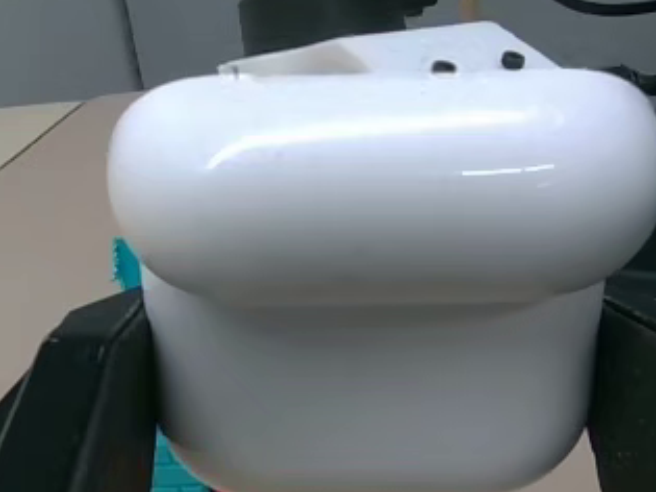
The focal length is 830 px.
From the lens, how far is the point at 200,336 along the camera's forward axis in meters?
0.083

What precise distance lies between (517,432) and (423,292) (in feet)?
0.073

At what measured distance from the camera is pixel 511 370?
84mm

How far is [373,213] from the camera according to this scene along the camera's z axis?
70 mm

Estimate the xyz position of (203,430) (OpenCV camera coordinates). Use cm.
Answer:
(-1.4, 2.0, 8.8)

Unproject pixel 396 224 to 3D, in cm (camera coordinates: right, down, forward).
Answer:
(0.6, -0.2, 7.1)

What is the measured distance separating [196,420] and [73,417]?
2.1 centimetres

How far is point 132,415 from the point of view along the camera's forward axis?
8.1 cm

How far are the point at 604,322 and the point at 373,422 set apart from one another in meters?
0.028

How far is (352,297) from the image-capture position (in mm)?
76

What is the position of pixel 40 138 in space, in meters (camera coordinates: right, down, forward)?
(-0.225, -0.084, 0.632)

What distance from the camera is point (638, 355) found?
3.27 inches

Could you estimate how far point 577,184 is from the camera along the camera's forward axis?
70 millimetres

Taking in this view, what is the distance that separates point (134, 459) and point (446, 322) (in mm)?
34

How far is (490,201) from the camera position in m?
0.070

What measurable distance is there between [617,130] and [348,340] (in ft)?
0.105

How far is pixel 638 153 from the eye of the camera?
0.071 metres

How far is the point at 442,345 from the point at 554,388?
14 mm
